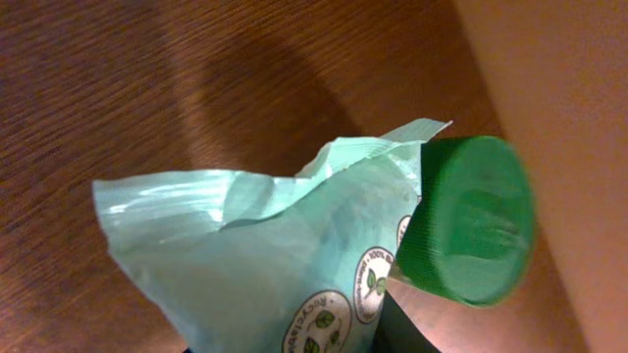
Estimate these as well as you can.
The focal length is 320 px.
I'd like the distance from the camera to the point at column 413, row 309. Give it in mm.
223 mm

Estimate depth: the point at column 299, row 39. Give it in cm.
18.3 cm

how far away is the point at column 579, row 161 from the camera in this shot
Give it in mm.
251 mm

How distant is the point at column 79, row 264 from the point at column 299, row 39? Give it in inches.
6.1 in

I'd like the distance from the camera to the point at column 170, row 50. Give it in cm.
14.8 cm

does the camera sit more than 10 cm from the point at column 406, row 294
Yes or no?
yes

